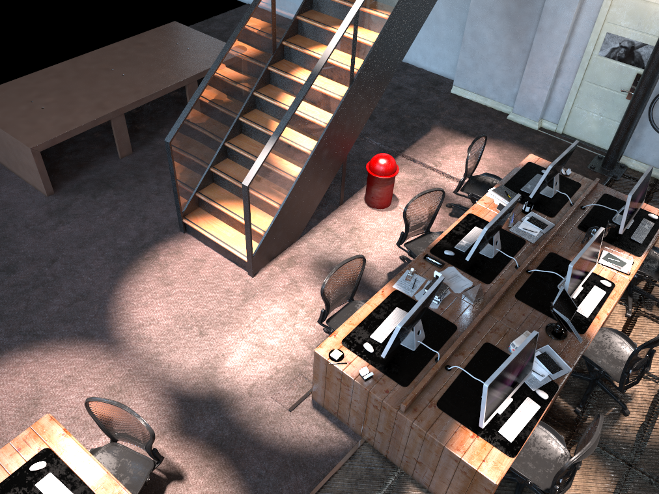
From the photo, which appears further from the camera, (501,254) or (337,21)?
(337,21)

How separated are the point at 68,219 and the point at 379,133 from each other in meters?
4.52

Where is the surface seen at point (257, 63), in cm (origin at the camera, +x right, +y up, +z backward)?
(-83, 211, -665)

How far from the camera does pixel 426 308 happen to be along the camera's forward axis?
15.6ft

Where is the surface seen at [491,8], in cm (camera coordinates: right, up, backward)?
(245, 360, -872)

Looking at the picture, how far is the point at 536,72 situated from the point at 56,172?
698cm

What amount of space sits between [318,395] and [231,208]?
2.48m

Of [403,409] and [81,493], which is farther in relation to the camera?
[403,409]

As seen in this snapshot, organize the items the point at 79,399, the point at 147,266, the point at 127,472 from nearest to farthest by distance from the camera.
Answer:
the point at 127,472 → the point at 79,399 → the point at 147,266

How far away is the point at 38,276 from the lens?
6.31 m

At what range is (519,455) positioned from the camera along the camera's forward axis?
4573mm

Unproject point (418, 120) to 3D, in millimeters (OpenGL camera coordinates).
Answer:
(1400, 1991, -9102)

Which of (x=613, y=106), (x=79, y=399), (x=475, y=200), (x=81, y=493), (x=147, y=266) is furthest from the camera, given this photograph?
(x=613, y=106)

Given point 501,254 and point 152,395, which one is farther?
point 501,254

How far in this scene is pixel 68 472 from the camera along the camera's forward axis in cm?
401

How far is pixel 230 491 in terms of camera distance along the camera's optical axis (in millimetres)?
4707

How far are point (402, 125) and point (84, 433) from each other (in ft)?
20.4

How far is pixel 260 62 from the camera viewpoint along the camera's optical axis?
6680mm

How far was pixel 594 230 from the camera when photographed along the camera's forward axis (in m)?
5.90

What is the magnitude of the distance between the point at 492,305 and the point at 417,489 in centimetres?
172

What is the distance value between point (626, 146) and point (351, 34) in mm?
4844

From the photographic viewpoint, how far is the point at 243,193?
5.68 metres

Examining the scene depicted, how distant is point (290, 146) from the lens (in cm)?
592
